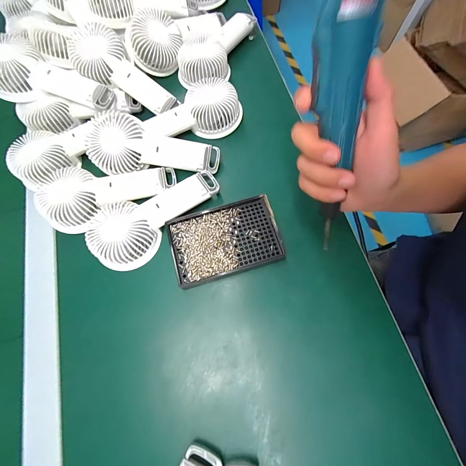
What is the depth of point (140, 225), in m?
0.30
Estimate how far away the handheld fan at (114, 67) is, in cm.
37.0
